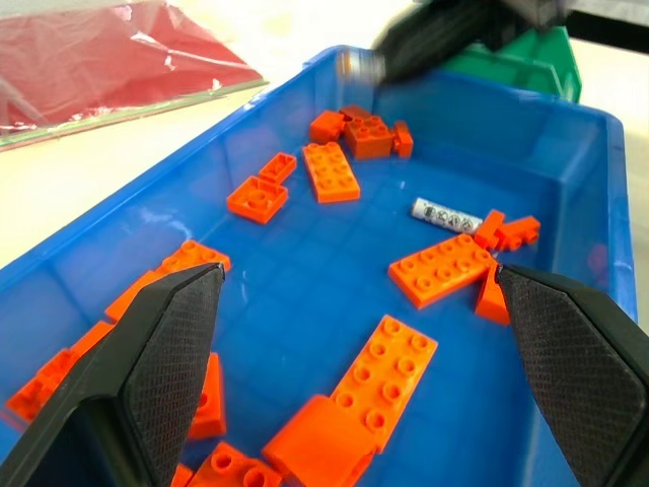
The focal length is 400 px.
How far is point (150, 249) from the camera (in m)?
0.217
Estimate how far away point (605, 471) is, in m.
0.061
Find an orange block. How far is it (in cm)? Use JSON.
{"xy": [375, 391], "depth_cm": 17.8}
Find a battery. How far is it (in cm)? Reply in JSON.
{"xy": [431, 212], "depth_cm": 26.8}
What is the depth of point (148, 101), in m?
0.368
